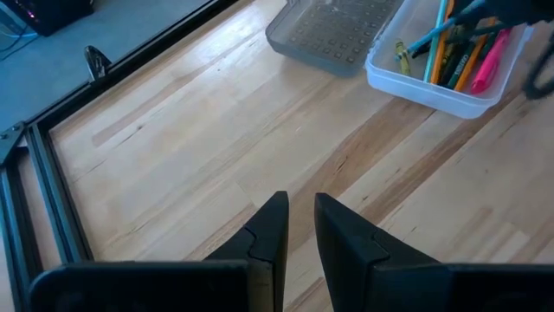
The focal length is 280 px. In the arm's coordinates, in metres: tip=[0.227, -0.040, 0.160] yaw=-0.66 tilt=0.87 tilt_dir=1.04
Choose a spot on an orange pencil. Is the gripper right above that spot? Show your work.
Orange pencil: pixel (435, 73)
Spot straight below the gripper: (319, 269)
Gap right in the picture ≈ 0.144 m
Gap up in the picture ≈ 0.196 m
Picture right, in the arm's axes = (cos(yaw), sin(yaw)) = (cos(-0.66), sin(-0.66)) = (0.790, -0.613)
Picture up, in the arm's axes = (-sin(yaw), cos(yaw)) = (0.613, 0.790)
Move = gap right × picture right + gap up × picture up = 0.144 × (0.790, -0.613) + 0.196 × (0.613, 0.790) = (0.234, 0.067) m
New position = tip + move = (0.227, -0.040) + (0.234, 0.067) = (0.461, 0.027) m
Distance to move = √(0.234² + 0.067²) = 0.243 m
Lined up (within 0.02 m)? 0.243 ≥ 0.02, so no
